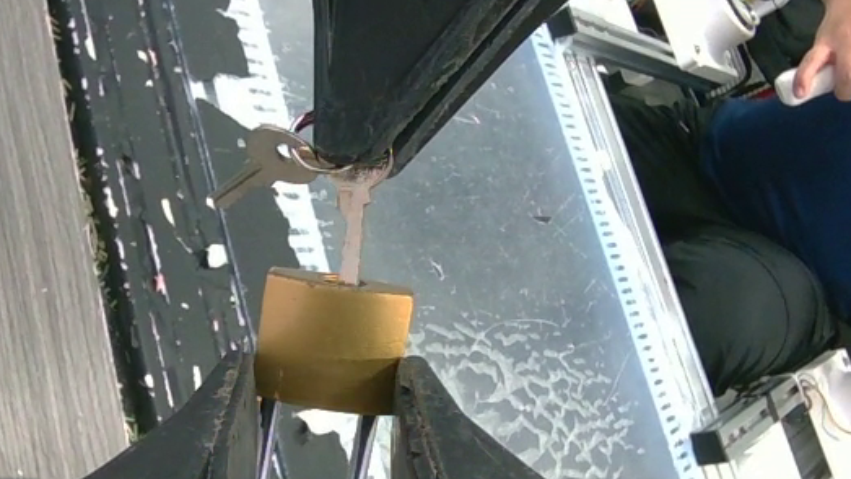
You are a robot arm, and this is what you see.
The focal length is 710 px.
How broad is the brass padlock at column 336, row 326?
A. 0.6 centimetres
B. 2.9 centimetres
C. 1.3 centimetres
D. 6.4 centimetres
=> B
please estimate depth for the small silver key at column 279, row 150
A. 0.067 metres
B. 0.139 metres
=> B
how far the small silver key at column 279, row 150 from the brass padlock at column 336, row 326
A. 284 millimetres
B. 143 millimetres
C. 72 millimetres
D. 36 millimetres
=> D
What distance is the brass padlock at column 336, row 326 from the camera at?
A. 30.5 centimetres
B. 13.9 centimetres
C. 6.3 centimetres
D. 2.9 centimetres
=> B
